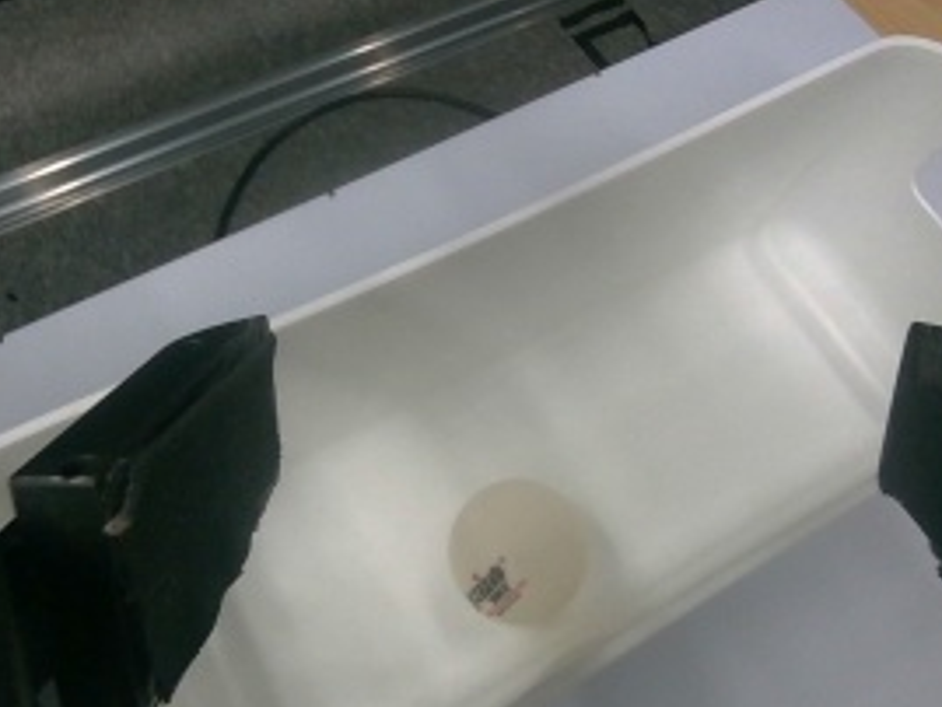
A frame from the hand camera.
Side to side, the width of the white table tennis ball at pixel x=516, y=544 is about 43 mm.
